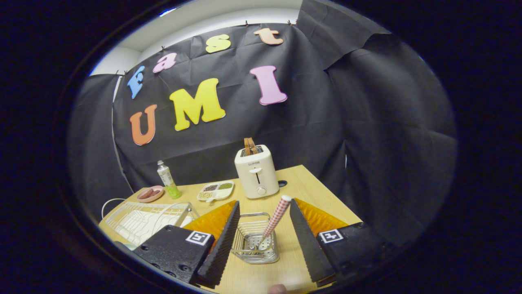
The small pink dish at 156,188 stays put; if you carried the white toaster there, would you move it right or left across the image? left
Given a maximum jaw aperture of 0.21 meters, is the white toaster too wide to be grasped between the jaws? no
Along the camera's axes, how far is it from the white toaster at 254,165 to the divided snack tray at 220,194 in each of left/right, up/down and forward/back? left by 0.145 meters, down by 0.146 meters and forward by 0.081 meters
